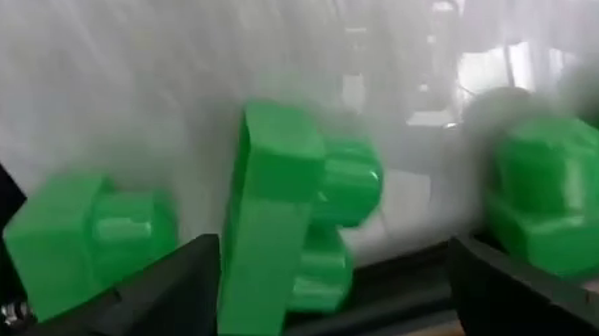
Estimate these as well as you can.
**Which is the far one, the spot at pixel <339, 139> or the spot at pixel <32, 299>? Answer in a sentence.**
Measured from the camera, the farther of the spot at pixel <339, 139> and the spot at pixel <32, 299> is the spot at pixel <339, 139>.

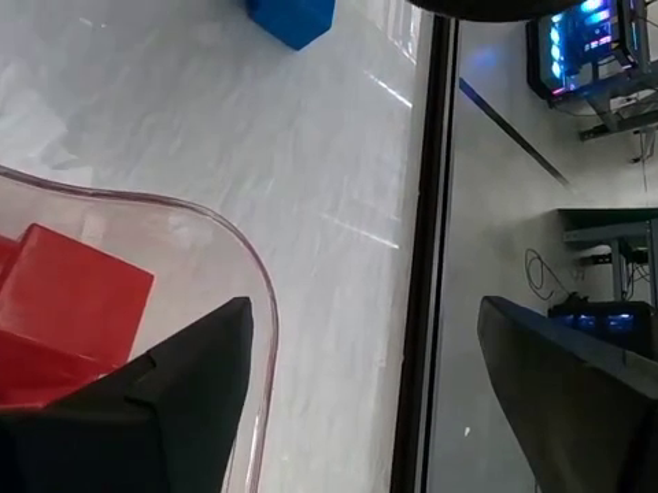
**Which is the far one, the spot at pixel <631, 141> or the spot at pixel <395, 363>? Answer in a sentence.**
Measured from the camera, the farther of the spot at pixel <631, 141> and the spot at pixel <395, 363> is the spot at pixel <631, 141>.

